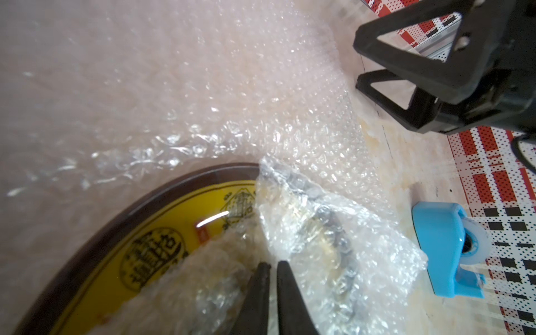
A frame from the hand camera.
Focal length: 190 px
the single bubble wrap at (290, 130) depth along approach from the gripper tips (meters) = 0.068
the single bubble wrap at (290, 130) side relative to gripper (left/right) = right
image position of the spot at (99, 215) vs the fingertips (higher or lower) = higher
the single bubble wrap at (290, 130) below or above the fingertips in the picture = above
